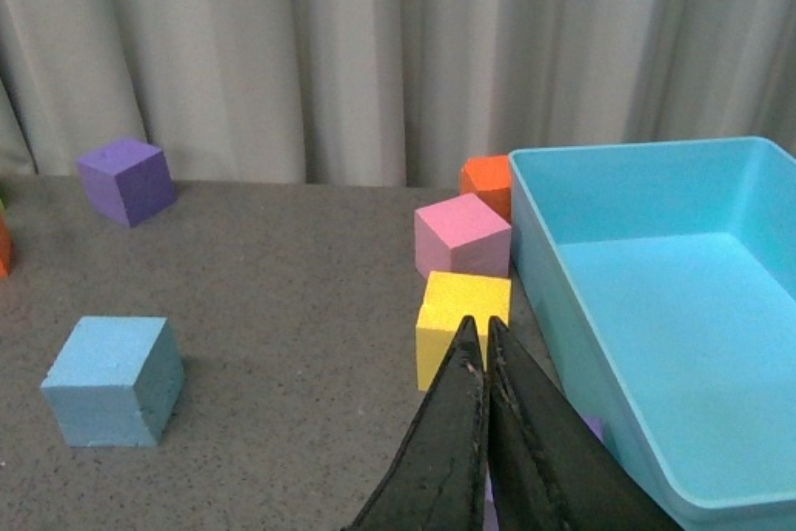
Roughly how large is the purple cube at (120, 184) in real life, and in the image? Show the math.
Physical size ~ 8.4 cm
Edge pixels: (90, 198), (167, 164)
Size in pixels = sqrt((167 - 90)**2 + (198 - 164)**2) = 84 px
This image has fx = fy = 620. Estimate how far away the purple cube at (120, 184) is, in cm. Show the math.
Distance = focal length * physical size / size in pixels = 620 * 8.4 / 84 = 62.0 cm
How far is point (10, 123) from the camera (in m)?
0.667
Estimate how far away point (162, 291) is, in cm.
52.8
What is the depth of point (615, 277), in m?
0.537
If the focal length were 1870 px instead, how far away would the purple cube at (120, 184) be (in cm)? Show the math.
Distance = focal length * physical size / size in pixels = 1870 * 8.4 / 84 = 187.0 cm
